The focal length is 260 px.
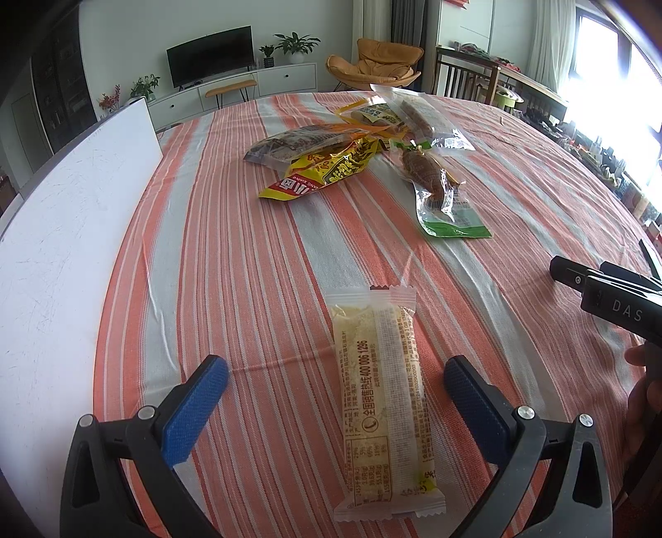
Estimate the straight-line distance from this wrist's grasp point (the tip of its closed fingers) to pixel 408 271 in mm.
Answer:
63

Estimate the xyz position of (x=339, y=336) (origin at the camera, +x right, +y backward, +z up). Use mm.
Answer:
(2, -111, -23)

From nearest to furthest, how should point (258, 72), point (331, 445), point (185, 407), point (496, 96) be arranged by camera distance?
1. point (185, 407)
2. point (331, 445)
3. point (496, 96)
4. point (258, 72)

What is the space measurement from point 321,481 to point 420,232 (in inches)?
6.23

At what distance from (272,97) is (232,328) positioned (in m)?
0.479

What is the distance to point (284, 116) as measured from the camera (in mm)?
321

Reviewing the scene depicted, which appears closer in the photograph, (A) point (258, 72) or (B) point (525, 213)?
(B) point (525, 213)

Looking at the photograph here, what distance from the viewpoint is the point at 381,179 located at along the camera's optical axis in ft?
0.674

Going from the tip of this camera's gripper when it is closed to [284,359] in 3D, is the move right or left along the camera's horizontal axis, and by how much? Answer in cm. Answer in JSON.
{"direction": "left", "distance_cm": 2.3}

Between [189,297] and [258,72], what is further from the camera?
[258,72]

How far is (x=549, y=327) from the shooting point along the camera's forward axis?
120 millimetres

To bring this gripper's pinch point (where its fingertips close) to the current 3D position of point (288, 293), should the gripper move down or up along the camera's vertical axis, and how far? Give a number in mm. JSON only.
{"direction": "up", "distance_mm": 30}

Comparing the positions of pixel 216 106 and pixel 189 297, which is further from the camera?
pixel 216 106

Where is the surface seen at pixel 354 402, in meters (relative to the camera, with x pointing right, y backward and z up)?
(0.008, -0.091, -0.045)

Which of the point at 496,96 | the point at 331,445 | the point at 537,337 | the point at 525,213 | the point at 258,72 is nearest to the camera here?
the point at 331,445

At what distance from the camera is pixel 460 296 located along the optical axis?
136mm

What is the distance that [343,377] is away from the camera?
0.100 m

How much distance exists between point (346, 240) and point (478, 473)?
15.3 cm

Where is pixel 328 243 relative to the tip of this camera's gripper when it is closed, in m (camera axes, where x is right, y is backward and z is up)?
(-0.004, -0.029, 0.061)

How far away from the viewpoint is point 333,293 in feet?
0.451

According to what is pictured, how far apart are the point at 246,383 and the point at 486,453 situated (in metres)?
0.104

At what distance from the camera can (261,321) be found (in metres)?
0.127

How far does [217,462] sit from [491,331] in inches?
6.06

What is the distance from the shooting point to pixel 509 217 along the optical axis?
0.597 feet

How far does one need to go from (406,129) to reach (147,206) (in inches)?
12.11

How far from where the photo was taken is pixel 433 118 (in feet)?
0.811

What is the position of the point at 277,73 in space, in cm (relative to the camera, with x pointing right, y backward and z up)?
(-57.0, -184.2, 210.0)
